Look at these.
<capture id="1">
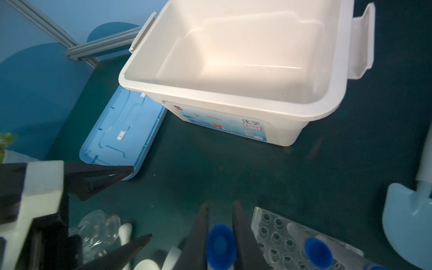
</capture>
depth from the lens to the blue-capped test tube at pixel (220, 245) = 7 centimeters
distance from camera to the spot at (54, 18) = 58 centimeters
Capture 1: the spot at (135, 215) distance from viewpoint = 34 centimeters
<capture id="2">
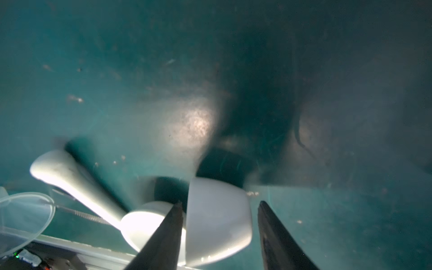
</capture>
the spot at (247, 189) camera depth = 11 centimeters
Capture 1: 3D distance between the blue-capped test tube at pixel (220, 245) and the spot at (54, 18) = 92 centimeters
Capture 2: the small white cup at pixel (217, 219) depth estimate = 8 centimeters
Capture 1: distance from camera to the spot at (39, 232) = 14 centimeters
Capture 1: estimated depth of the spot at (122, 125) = 46 centimeters
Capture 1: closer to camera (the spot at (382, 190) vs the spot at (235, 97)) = The spot at (235, 97)
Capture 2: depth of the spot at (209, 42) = 8 centimeters
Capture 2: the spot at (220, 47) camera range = 8 centimeters
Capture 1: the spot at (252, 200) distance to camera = 28 centimeters
